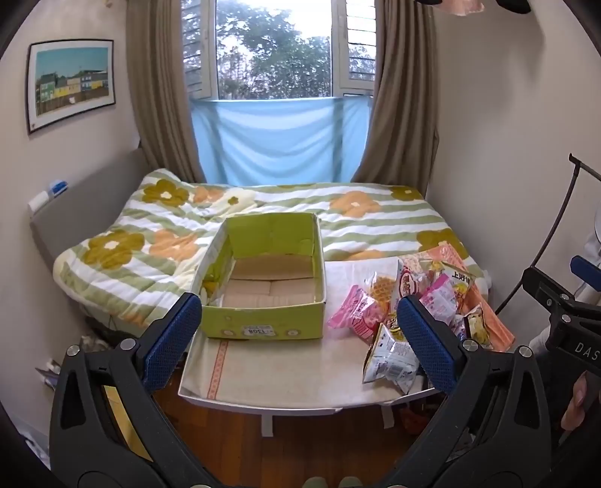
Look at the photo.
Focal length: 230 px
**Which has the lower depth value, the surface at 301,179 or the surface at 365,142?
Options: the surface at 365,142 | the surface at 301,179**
the surface at 365,142

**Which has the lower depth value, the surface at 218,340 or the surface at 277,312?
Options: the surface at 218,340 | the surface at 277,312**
the surface at 277,312

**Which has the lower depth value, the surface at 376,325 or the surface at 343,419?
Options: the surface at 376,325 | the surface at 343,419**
the surface at 376,325

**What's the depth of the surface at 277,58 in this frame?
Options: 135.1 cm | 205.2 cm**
135.1 cm

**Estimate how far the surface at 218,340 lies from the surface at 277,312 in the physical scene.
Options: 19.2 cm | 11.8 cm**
19.2 cm

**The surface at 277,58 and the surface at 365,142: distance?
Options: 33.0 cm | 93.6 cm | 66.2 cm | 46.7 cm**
93.6 cm

